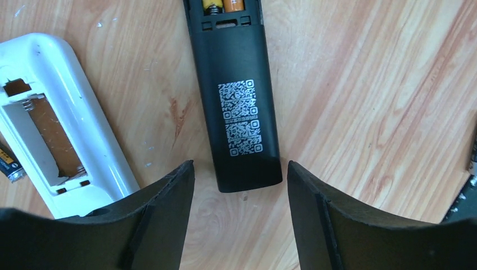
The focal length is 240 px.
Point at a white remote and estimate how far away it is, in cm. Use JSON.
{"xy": [62, 124], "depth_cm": 12.0}
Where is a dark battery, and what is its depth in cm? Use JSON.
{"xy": [8, 167], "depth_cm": 13.6}
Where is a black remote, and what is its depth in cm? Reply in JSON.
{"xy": [239, 102], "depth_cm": 13.1}
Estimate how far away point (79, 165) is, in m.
0.14
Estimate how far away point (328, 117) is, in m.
0.15
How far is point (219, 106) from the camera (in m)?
0.13
